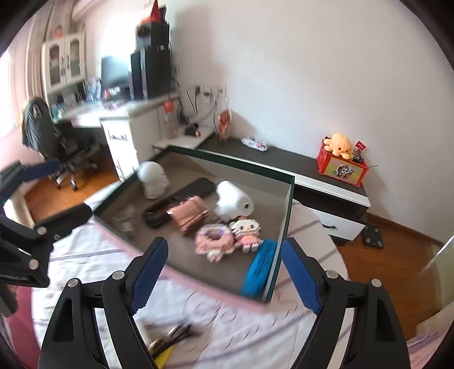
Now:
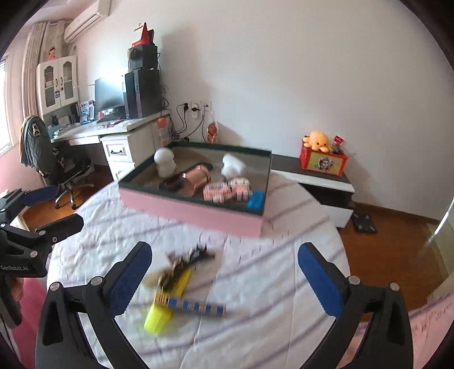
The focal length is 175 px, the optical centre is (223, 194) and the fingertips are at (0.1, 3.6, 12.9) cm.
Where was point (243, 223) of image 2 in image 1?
[240, 303]
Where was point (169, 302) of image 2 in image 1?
out of view
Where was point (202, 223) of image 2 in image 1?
[190, 286]
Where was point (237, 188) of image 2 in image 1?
[243, 235]
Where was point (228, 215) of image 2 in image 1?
[221, 295]
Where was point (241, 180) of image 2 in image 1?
[248, 223]
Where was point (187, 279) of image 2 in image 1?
[167, 357]
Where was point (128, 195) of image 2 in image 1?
[103, 230]
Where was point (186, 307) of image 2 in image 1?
out of view
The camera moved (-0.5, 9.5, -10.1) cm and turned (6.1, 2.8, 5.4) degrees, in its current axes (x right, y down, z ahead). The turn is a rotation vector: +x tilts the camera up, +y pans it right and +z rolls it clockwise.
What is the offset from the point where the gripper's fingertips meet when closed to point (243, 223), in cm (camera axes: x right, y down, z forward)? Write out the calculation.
Same point in image 1: (240, 303)
Lens distortion: too large to triangulate
Depth by eye ≈ 25.7 cm
Right of the camera ≈ 3.0 cm
Down from the camera ≈ 4.4 cm
Offset = (right, down, depth) - fingertips = (3.0, 4.4, 25.7) - (0.1, 3.6, 12.9) = (2.9, 0.8, 12.8) cm
Between the fingers? no
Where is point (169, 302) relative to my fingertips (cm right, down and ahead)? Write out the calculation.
Same point in image 1: out of view, so can't triangulate
Depth by eye ≈ 15.6 cm
Right of the camera ≈ -5.8 cm
Down from the camera ≈ 11.7 cm
Offset = (right, down, depth) - fingertips = (-5.8, 11.7, 15.6) - (0.1, 3.6, 12.9) = (-5.9, 8.1, 2.7) cm
Between the fingers? no
